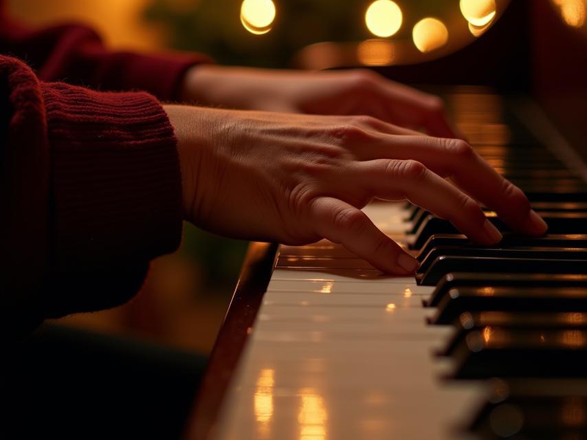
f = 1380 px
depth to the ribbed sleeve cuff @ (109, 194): 0.532 metres
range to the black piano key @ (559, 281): 0.510 metres
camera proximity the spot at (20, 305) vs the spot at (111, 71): The spot at (20, 305)
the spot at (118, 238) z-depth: 0.536 metres
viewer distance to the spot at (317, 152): 0.564 metres
